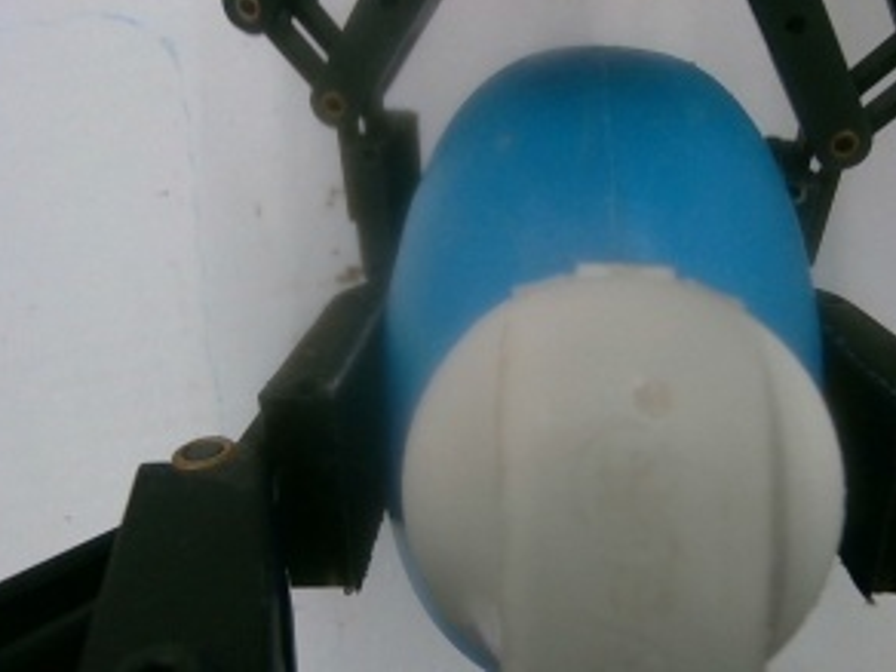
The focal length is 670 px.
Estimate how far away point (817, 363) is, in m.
0.082
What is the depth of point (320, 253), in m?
0.269
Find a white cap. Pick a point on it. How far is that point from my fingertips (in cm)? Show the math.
Where the fingertips would meet: pixel (575, 348), depth: about 11.4 cm
White cap: pixel (624, 474), depth: about 5.6 cm
Ahead = object depth - fingertip depth = 5.6 - 11.4 = -5.8 cm
Right of the fingertips: about -0.1 cm
Down from the fingertips: about 0.7 cm
Straight-line distance = sqrt(ahead^2 + right^2 + down^2) = sqrt((-5.8)^2 + (-0.1)^2 + 0.7^2) = 5.8 cm
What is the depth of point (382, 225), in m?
0.148
